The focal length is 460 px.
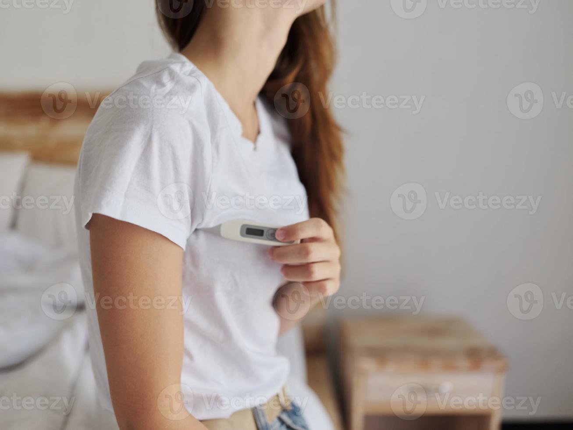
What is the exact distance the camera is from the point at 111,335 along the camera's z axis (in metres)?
0.49

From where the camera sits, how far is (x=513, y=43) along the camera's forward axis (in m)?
1.66

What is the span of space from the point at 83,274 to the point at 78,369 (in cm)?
53

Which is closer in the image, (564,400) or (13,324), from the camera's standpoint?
(13,324)

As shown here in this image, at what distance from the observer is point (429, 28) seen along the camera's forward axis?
1.67 m

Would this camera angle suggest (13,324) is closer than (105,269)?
No

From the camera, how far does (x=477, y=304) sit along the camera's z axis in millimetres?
1846

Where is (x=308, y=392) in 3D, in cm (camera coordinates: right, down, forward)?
(6, 47, 124)

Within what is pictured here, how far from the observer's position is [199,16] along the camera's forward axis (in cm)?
77

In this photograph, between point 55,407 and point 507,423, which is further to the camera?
point 507,423

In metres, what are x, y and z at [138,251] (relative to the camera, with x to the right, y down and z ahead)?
(-0.15, 0.04, 0.49)

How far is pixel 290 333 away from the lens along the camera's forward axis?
1437mm

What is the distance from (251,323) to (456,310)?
1.42 m

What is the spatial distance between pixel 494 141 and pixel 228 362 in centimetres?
145

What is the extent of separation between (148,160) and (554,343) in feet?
6.18

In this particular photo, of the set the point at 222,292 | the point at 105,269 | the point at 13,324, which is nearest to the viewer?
the point at 105,269

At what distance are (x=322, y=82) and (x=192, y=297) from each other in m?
0.57

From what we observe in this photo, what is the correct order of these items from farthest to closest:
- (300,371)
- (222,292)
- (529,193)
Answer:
(529,193), (300,371), (222,292)

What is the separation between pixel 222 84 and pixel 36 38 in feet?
4.61

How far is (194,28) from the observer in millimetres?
805

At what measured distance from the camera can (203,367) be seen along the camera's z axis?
24.8 inches

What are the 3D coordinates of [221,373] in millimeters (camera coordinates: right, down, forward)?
(-91, 220, 647)

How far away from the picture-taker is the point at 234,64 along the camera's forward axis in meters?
0.67
